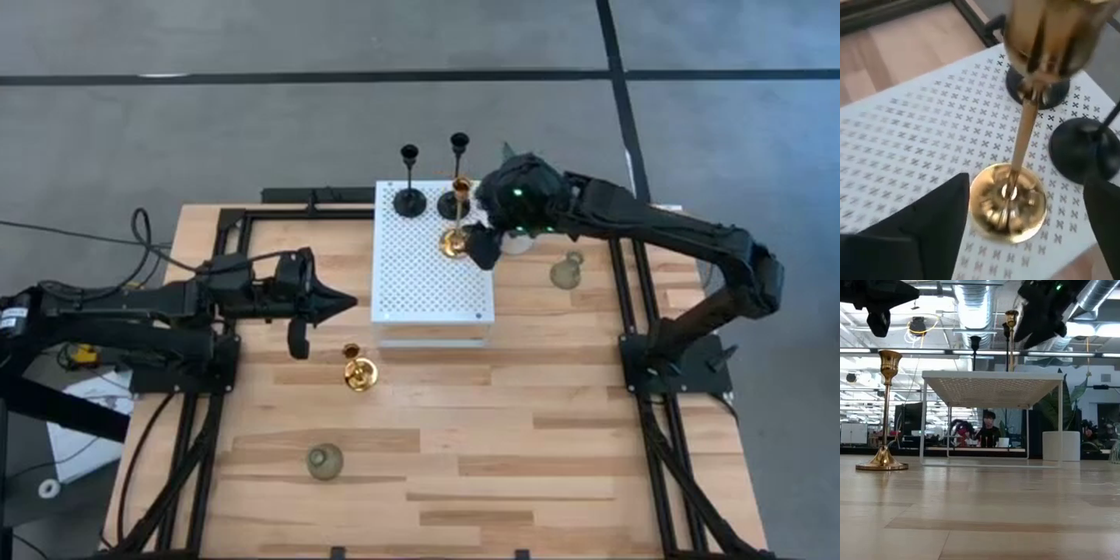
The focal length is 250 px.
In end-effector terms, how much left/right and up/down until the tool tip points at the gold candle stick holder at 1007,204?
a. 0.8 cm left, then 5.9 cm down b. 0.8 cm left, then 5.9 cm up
a
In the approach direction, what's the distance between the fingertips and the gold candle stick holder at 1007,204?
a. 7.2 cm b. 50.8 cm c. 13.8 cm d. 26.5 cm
a
